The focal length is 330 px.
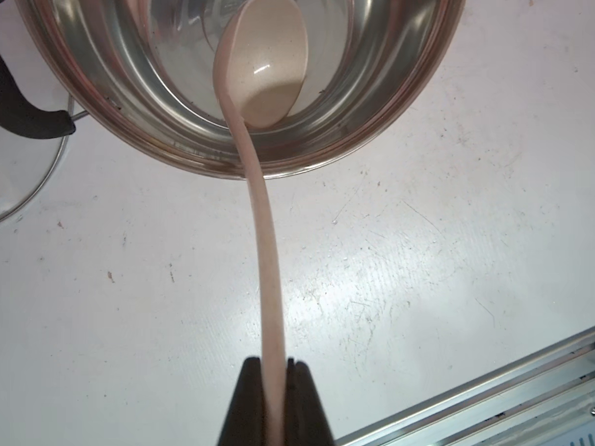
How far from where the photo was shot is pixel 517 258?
1.185 feet

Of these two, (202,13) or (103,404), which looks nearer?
(202,13)

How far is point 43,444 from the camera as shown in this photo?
0.325 metres

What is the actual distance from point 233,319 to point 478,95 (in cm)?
31.8

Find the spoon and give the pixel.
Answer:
[266, 231]

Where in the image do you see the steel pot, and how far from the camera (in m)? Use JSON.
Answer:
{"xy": [407, 32], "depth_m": 0.232}

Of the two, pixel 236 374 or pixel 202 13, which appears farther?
pixel 236 374

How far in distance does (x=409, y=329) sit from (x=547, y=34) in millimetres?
309

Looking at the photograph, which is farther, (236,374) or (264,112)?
(236,374)

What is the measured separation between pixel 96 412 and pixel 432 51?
16.21 inches

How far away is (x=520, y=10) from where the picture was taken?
31.9 cm

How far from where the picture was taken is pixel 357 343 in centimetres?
35.4

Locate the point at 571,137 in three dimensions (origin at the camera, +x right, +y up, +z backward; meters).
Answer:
(0.278, 0.082, -0.346)

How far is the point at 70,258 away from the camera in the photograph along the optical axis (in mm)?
298

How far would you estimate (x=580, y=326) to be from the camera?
1.258 feet

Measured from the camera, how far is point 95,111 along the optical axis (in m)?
0.169

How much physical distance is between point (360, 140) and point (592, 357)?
386 mm

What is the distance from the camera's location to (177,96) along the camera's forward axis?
282 mm

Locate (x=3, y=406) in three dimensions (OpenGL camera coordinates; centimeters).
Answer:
(-28.2, -16.3, -31.3)
